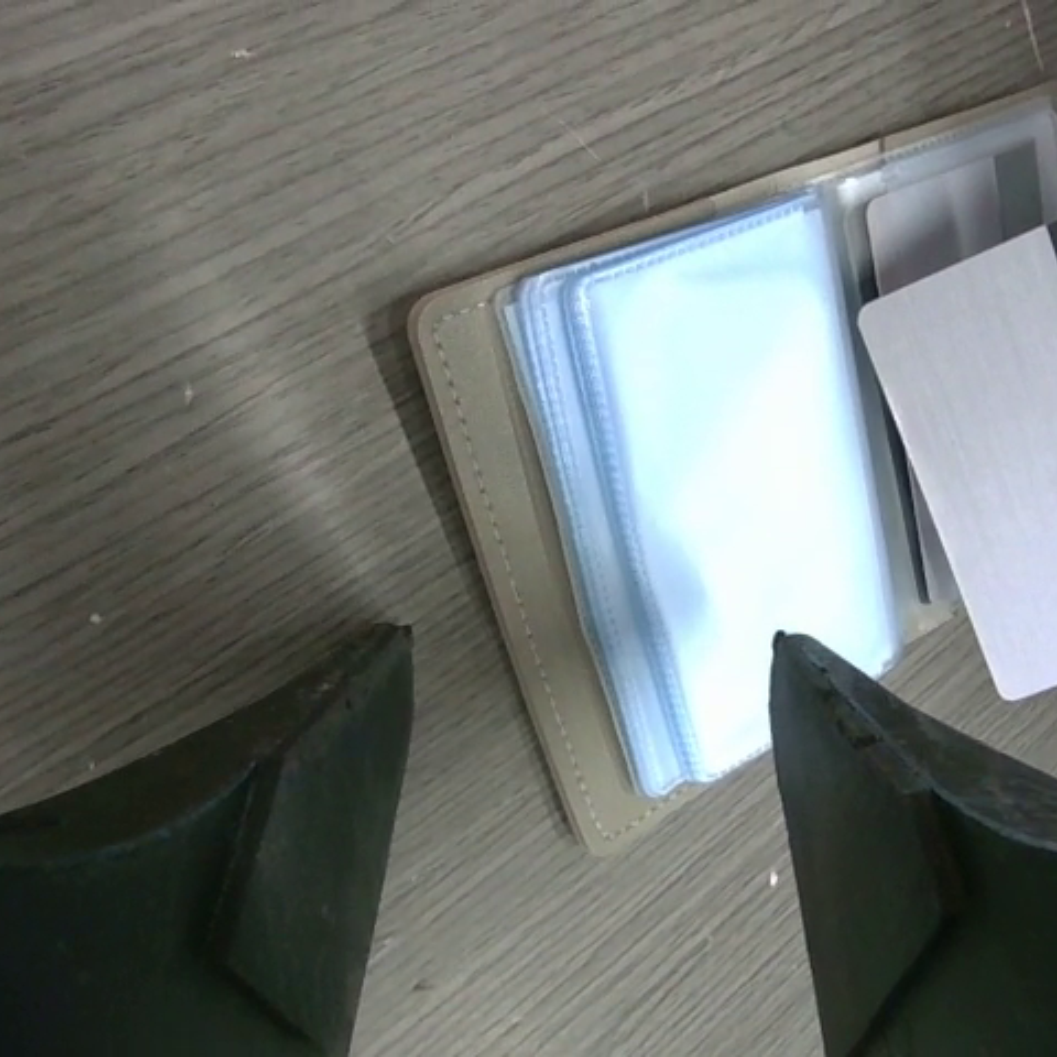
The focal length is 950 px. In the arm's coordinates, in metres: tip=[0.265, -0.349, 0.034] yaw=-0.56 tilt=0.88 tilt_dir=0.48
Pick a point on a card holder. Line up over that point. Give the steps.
Card holder: pixel (489, 401)
Spot straight below the gripper: (546, 630)
Error right in the picture ≈ -0.012 m
Error up in the picture ≈ 0.038 m
Picture right, in the arm's axes = (cos(yaw), sin(yaw)) = (cos(-0.56), sin(-0.56)) = (0.847, -0.531)
Picture up, in the arm's axes = (-sin(yaw), cos(yaw)) = (0.531, 0.847)
Move = error right * picture right + error up * picture up = -0.012 * (0.847, -0.531) + 0.038 * (0.531, 0.847) = (0.010, 0.039) m
Goal = tip + move = (0.265, -0.349) + (0.010, 0.039) = (0.275, -0.310) m
Distance to move = sqrt(0.010^2 + 0.039^2) = 0.040 m
Lined up before moving (within 0.02 m)? 0.040 >= 0.02, so no
